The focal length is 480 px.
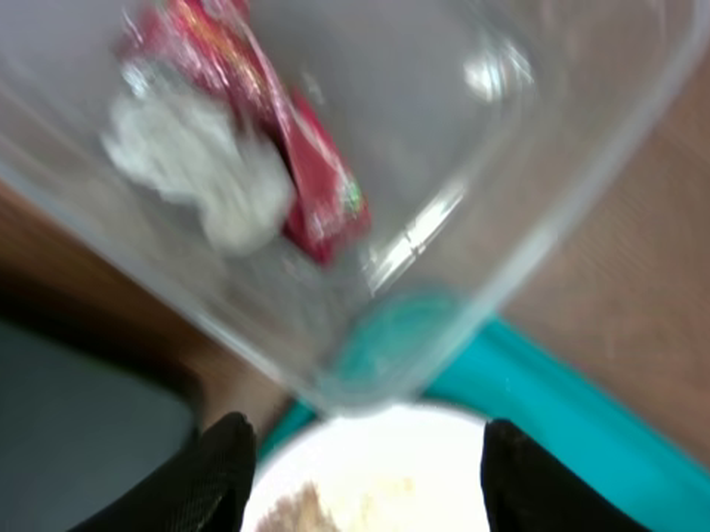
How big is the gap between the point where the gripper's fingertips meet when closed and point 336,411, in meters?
0.158

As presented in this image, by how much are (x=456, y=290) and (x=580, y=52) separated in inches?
5.46

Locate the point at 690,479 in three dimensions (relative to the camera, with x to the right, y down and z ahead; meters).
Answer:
(0.210, 0.134, 0.291)

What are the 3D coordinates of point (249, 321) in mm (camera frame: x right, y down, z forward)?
(-55, 29, 253)

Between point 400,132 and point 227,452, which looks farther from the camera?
point 400,132

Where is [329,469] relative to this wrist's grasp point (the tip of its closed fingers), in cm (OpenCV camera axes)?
(-1.6, 7.6, 16.4)

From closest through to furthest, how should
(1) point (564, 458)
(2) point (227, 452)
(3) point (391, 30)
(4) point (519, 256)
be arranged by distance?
1. (2) point (227, 452)
2. (3) point (391, 30)
3. (4) point (519, 256)
4. (1) point (564, 458)

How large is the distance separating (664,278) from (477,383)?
0.124m

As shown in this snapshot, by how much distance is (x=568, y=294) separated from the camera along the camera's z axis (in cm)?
26.5

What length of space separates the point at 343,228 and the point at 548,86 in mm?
132

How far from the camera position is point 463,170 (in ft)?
0.813

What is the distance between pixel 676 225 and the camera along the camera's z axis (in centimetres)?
26.3

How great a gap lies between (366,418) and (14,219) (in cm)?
20.3

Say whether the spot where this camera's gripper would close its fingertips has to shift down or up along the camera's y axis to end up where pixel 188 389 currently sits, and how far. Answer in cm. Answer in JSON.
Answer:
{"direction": "down", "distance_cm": 3.2}

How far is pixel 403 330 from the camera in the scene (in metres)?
0.259

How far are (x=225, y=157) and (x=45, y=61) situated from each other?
10.9 centimetres

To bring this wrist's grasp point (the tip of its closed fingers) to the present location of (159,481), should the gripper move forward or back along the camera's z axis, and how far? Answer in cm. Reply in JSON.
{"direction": "back", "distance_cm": 2.9}

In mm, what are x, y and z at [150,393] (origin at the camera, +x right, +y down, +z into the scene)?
(-107, 67, 253)

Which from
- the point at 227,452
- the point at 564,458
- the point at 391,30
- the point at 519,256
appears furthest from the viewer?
the point at 564,458

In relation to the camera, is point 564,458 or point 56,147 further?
point 564,458

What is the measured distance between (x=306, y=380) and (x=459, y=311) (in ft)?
0.293

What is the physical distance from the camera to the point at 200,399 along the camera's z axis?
0.849ft

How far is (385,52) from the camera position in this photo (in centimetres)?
23.4

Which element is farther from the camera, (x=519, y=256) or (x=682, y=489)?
(x=682, y=489)

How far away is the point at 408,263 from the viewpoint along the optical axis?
0.828ft

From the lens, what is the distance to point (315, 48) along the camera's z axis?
9.12 inches

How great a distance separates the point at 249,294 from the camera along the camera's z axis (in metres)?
0.251
